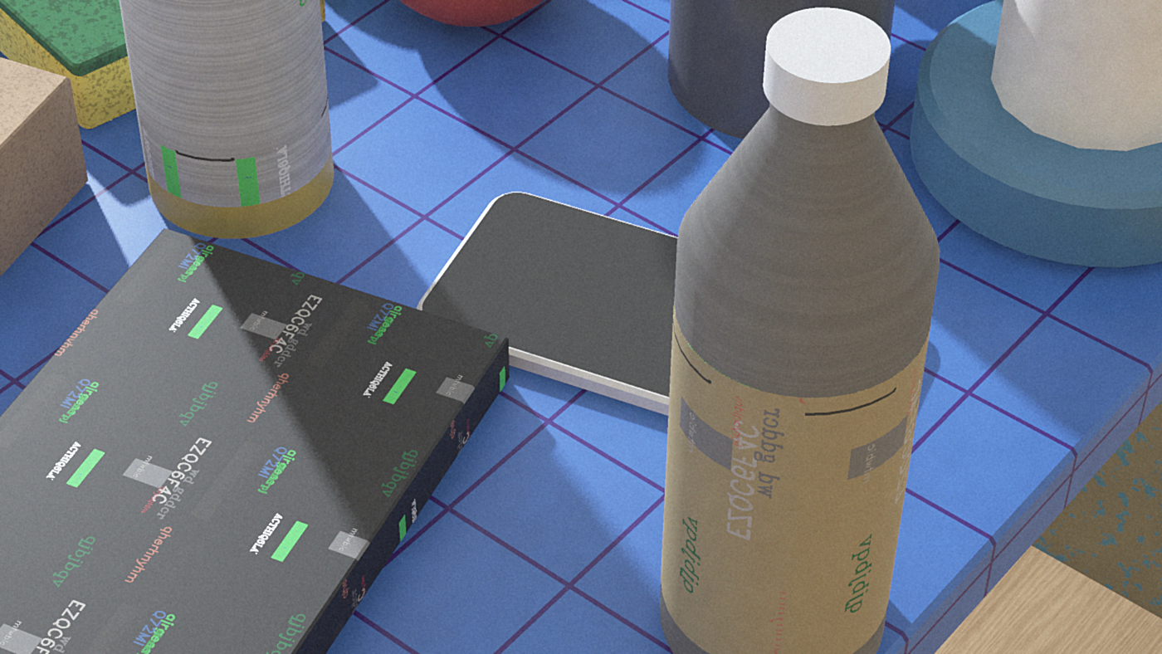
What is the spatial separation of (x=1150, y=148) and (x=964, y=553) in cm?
17.9

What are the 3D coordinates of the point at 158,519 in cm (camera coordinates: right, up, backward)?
(-12.9, -5.9, -71.9)

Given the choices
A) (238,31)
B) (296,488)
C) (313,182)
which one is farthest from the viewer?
(313,182)

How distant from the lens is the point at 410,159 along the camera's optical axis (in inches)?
34.44

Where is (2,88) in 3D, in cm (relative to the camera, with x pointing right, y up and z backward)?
(-20.2, 8.4, -82.5)

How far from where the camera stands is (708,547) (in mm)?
660

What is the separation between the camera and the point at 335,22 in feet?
3.07

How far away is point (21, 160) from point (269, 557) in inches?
7.66

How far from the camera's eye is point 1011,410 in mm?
784

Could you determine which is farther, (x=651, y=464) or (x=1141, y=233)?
(x=1141, y=233)

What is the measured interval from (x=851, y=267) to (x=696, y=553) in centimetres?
11.8

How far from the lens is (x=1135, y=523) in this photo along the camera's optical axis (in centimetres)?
184.1

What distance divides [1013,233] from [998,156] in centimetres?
2.8

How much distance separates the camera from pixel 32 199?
0.83 m

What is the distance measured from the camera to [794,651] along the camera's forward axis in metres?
0.68

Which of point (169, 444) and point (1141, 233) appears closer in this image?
point (169, 444)

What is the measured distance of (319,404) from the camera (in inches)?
29.73

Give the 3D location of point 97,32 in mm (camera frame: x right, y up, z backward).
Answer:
(-180, 109, -877)

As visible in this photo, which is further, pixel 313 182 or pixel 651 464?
pixel 313 182

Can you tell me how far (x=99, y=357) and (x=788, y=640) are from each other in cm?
25.0

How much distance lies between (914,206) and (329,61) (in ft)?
1.22

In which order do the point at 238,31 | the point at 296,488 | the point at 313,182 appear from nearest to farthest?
the point at 296,488 < the point at 238,31 < the point at 313,182

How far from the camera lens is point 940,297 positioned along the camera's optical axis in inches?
32.40
